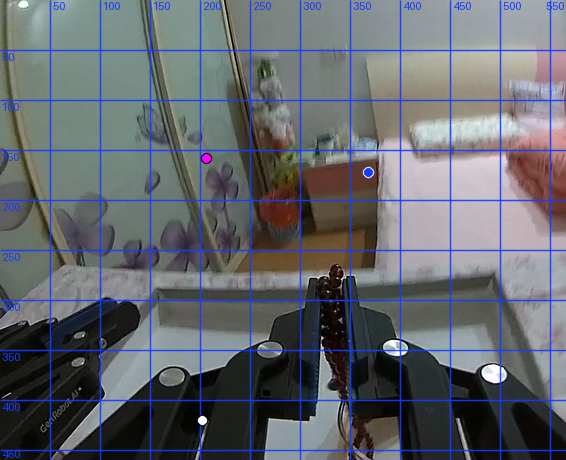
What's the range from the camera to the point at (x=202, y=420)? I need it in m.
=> In this image, the depth of the point at (x=202, y=420) is roughly 0.07 m.
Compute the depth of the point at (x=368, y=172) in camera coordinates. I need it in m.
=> The camera sees the point at (x=368, y=172) at a depth of 1.75 m.
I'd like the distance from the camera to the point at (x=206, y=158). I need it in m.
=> By my estimate, the point at (x=206, y=158) is 1.71 m from the camera.
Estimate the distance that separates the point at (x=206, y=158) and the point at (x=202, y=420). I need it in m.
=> The point at (x=206, y=158) and the point at (x=202, y=420) are 1.75 m apart.
